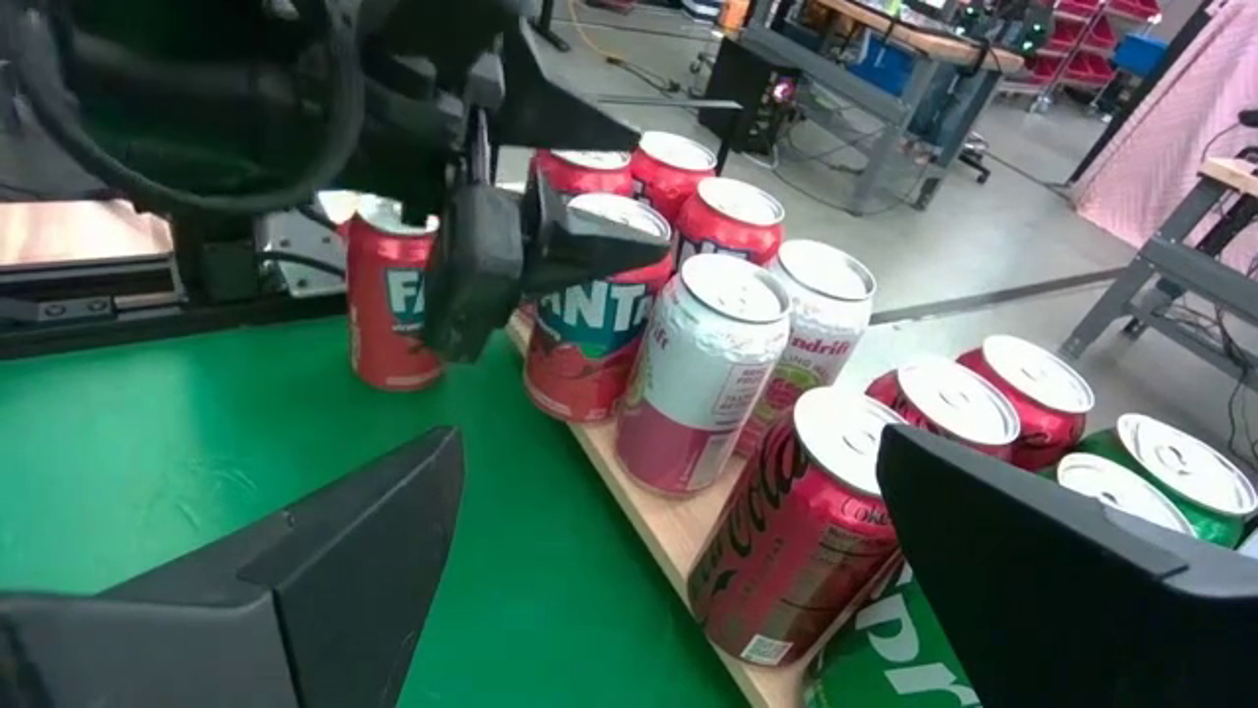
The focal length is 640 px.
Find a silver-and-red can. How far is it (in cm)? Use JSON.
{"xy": [800, 541], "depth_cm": 23.2}
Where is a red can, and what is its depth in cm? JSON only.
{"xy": [390, 244], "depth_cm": 35.3}
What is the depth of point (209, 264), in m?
0.401
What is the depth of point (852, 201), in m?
3.196
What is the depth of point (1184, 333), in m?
2.429
